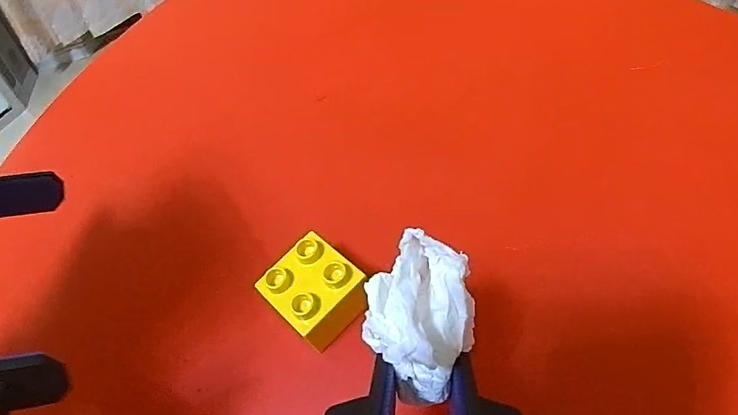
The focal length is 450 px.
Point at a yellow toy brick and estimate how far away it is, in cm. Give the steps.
Location: (312, 289)
Endpoints: (283, 255), (351, 324)
Apparent size = sqrt((351 - 283)^2 + (324 - 255)^2) = 97 px
Physical size ≈ 3.7 cm
Depth = focal length * physical size / apparent size = 450 * 3.7 / 97 = 17.2 cm
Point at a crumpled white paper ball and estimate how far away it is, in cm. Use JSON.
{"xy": [422, 306], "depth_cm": 10.6}
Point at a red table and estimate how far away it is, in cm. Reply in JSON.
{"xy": [492, 89], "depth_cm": 22.8}
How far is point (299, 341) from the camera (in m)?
0.168
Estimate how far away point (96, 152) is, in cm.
25.2
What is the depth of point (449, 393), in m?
0.113
